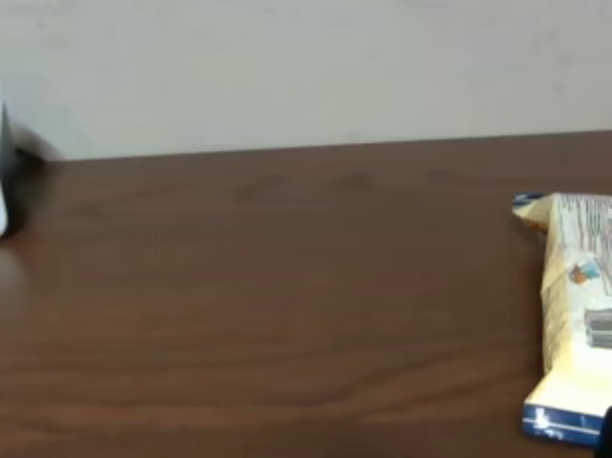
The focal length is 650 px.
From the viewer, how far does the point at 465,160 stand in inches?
23.60

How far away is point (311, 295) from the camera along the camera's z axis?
1.373 ft

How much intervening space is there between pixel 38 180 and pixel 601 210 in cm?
46.0

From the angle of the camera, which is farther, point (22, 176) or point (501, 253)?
point (22, 176)

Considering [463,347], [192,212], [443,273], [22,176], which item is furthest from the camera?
[22,176]

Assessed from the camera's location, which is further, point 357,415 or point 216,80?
point 216,80

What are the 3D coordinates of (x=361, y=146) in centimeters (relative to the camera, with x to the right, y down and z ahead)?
(5.2, -7.9, 63.2)

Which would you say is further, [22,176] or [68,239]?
[22,176]

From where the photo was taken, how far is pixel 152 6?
553mm

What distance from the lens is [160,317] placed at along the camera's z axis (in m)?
0.400

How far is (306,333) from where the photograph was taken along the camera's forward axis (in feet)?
1.266

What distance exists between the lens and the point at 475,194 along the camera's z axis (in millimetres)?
539

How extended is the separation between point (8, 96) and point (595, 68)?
54.1 cm

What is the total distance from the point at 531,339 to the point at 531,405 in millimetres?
79

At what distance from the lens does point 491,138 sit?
639 millimetres

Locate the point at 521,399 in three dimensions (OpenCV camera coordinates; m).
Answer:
(0.109, 0.087, 0.338)

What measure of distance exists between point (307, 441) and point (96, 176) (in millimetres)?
367

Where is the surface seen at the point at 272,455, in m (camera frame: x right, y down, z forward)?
(-0.017, 0.108, 0.306)

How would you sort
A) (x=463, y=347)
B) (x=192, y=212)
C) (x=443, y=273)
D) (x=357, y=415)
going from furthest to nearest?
1. (x=192, y=212)
2. (x=443, y=273)
3. (x=463, y=347)
4. (x=357, y=415)

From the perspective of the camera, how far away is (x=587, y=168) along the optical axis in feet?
1.906

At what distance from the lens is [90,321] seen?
15.60 inches

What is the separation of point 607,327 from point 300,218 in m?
0.248

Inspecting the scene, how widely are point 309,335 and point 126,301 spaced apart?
12.5 centimetres
